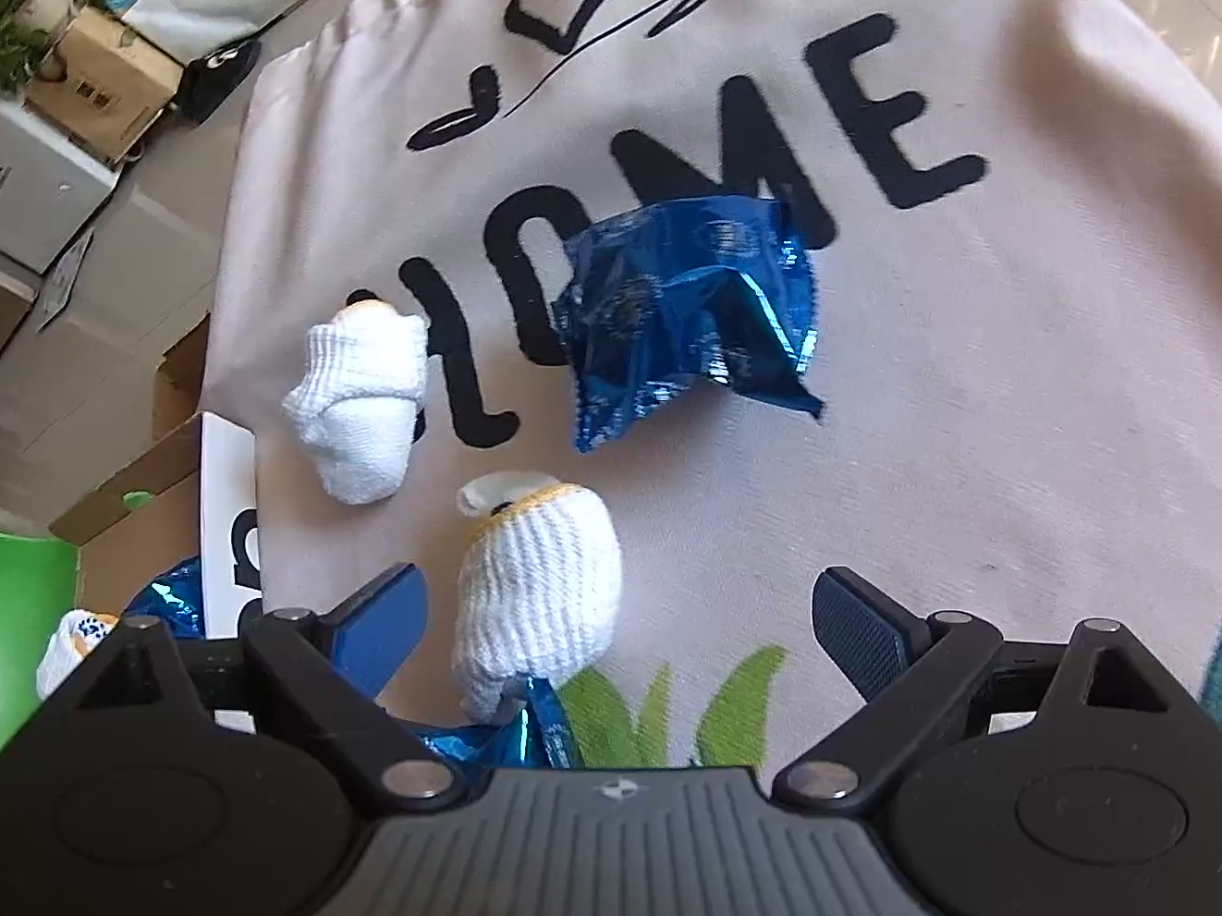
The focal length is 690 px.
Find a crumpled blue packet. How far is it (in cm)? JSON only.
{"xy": [688, 310], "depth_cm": 18.2}
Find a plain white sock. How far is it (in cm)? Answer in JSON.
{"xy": [362, 393], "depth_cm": 25.1}
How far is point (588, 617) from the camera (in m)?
0.192
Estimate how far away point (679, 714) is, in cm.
20.1
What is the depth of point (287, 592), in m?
0.289
